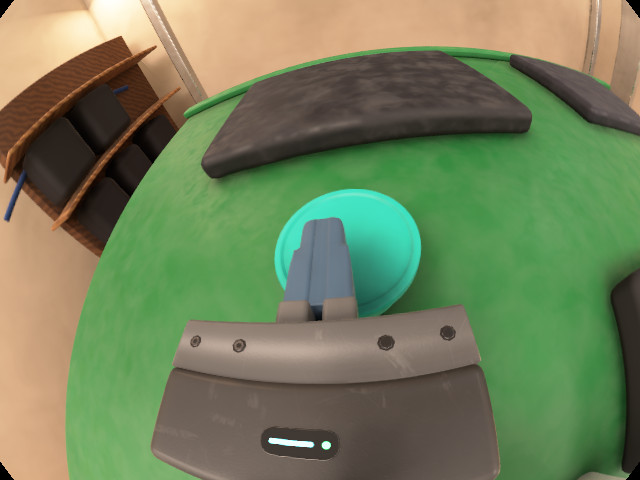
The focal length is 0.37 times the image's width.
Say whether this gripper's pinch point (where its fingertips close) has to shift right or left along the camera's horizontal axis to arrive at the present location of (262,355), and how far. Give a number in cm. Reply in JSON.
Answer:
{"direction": "left", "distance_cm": 2.1}

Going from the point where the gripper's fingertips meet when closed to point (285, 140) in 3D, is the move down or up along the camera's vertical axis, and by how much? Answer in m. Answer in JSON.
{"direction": "up", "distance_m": 0.139}

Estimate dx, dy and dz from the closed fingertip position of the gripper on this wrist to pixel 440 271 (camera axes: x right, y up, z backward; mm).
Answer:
(102, -25, -56)

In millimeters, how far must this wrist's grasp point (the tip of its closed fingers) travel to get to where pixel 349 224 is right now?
44

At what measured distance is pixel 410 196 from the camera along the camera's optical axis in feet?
0.791

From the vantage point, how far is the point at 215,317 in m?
0.219

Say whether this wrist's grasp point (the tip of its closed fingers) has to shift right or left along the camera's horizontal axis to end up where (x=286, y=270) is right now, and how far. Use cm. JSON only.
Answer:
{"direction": "left", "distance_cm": 2.8}

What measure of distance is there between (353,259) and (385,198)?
0.056m

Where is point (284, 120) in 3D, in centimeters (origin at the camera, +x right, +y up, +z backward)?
(-5.3, 17.8, -31.5)

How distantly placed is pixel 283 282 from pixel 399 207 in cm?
9.8

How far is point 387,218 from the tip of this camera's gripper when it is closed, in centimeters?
5.8

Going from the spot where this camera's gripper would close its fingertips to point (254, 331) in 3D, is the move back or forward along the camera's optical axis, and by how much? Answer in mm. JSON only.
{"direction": "back", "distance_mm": 64}

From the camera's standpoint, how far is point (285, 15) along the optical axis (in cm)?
100.5

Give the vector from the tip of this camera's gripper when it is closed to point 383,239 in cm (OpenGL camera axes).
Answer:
(3.8, 0.3, -2.4)

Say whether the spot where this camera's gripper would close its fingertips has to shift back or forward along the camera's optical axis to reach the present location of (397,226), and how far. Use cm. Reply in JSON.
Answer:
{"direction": "forward", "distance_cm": 2.7}

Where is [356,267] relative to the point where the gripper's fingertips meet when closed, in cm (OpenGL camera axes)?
(1.9, -1.5, -1.8)

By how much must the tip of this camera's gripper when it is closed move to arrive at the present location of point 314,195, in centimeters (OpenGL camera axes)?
(-1.1, 5.6, -14.7)

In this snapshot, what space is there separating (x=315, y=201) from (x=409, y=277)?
3.80 inches

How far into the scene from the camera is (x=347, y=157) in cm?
30.5

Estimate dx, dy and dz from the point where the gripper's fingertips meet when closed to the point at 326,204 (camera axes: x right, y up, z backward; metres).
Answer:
(0.001, 0.031, -0.055)
